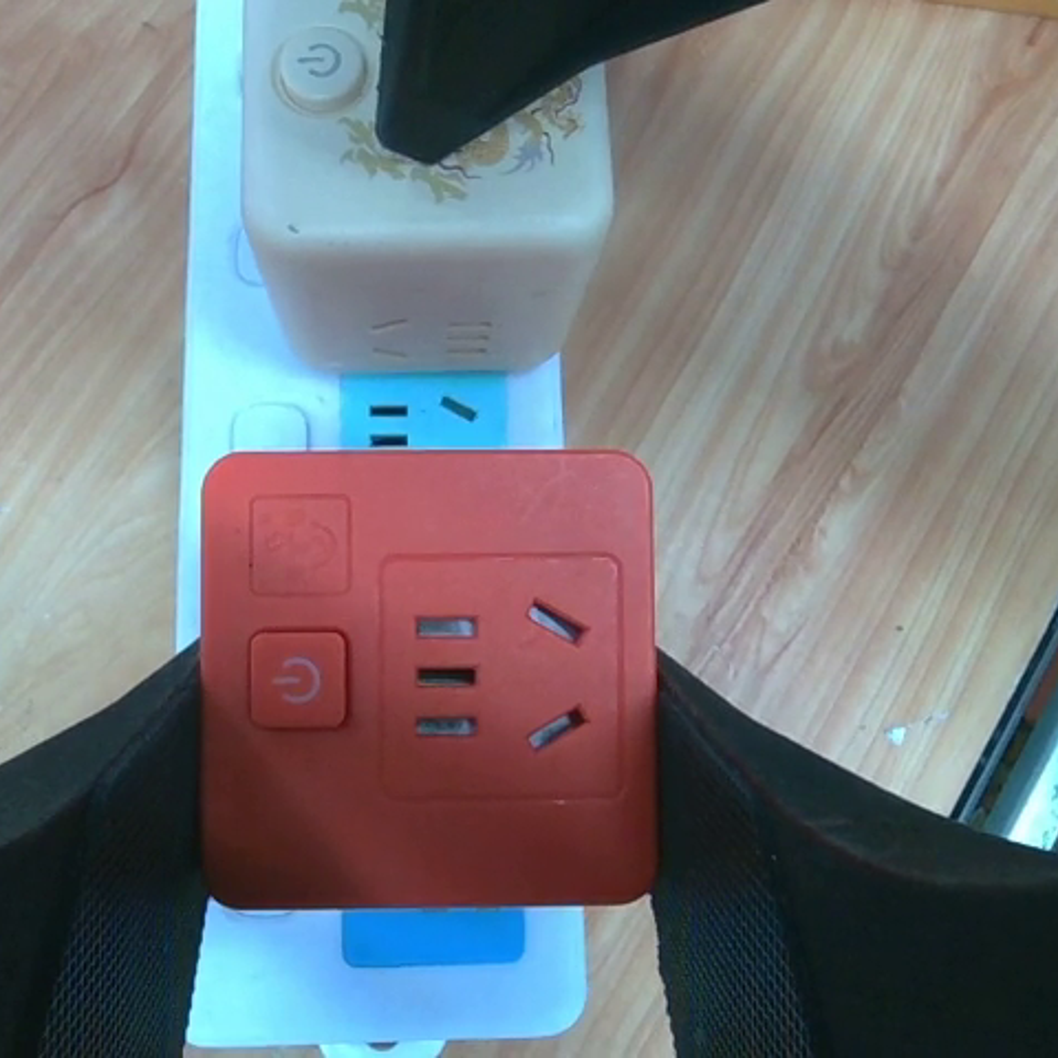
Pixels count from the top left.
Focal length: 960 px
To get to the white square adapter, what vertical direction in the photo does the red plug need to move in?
up
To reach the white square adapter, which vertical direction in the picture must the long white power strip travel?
up
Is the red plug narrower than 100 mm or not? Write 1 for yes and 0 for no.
1
